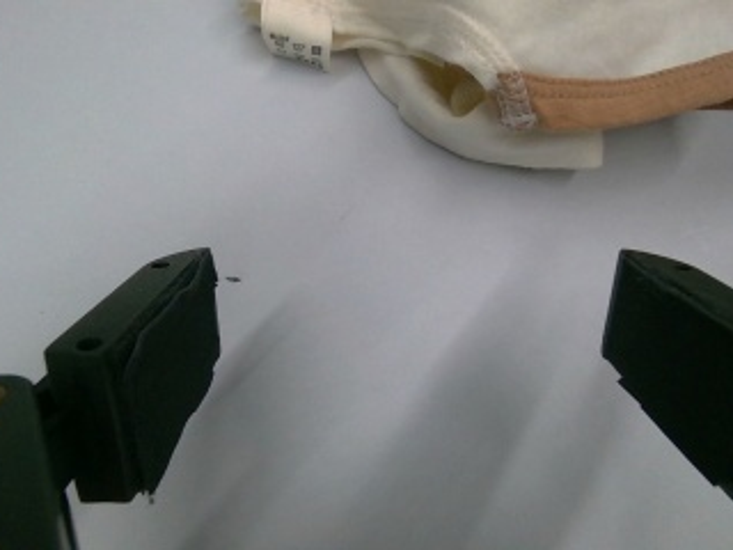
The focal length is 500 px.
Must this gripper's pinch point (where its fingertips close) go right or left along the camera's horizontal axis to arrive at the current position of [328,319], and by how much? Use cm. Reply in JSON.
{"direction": "left", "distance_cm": 2.1}

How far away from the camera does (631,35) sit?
0.395 ft

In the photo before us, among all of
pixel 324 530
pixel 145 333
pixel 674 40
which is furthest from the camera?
pixel 674 40

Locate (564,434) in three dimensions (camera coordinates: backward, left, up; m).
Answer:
(-0.114, -0.046, -0.037)

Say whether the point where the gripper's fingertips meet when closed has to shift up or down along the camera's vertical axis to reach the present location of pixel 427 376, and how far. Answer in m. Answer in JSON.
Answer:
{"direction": "down", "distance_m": 0.022}

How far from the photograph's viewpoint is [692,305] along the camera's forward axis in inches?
2.88

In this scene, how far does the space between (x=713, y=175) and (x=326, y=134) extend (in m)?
0.126

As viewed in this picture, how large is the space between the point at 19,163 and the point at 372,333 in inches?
3.83

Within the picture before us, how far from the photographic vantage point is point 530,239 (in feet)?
0.450

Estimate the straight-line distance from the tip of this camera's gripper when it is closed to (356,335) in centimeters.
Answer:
2.0

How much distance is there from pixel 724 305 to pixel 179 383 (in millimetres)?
82

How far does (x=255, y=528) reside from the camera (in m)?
0.098

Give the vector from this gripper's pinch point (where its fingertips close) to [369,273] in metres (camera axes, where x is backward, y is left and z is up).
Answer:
(-0.014, 0.012, 0.002)

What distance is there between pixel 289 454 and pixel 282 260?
4.6 centimetres

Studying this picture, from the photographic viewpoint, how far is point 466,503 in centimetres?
10.5

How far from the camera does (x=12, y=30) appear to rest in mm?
143

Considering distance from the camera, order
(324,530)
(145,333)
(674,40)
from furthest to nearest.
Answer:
(674,40) → (324,530) → (145,333)

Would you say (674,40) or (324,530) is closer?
(324,530)

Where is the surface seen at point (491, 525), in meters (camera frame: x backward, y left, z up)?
(-0.104, -0.026, -0.053)

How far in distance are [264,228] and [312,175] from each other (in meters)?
0.021

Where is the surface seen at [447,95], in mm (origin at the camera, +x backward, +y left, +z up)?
(-141, -23, 51)

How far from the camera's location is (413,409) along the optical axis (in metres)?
0.112

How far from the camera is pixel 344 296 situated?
12.2 cm

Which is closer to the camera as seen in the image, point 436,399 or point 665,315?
point 665,315

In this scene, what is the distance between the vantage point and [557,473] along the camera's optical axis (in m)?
0.110

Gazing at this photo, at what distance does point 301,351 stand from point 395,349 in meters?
0.022
